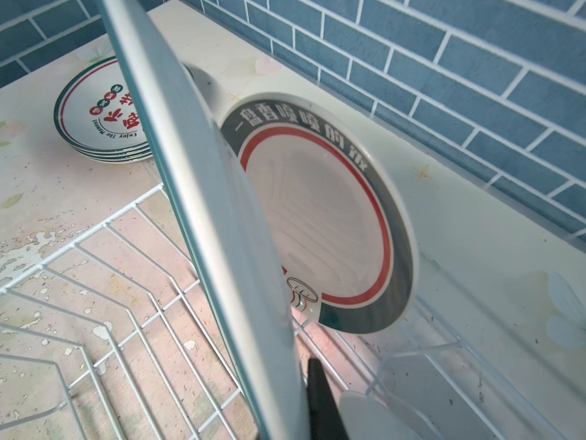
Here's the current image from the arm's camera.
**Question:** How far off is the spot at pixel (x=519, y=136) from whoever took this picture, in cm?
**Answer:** 31.7 centimeters.

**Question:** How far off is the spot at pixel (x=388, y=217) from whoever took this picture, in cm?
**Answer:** 14.1 centimeters.

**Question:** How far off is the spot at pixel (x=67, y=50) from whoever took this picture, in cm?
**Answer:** 54.5 centimeters.

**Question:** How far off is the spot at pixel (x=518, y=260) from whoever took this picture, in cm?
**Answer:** 30.9 centimeters.

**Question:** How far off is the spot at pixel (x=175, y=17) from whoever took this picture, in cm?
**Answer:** 55.4 centimeters.

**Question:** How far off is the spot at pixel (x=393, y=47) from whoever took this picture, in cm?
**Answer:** 35.8 centimeters.

